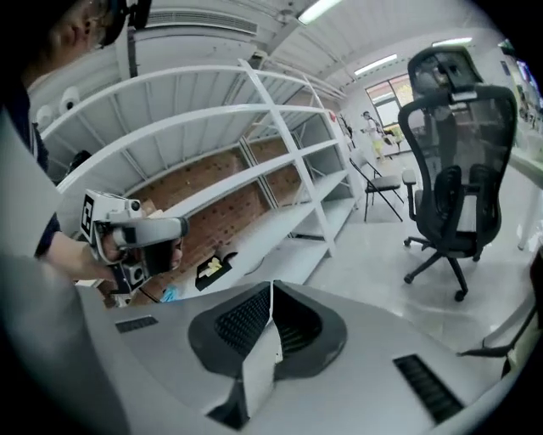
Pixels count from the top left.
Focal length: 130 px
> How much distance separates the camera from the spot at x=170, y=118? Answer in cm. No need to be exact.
Depth: 42 cm.
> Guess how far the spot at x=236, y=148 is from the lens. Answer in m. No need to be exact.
The camera is 1.33 m from the spot at x=236, y=148.
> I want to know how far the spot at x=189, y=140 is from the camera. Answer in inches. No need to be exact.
It's roughly 28 in from the lens.
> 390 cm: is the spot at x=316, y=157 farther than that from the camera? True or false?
false
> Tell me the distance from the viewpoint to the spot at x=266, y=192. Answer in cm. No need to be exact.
146 cm or so.
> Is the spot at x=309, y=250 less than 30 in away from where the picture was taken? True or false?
false
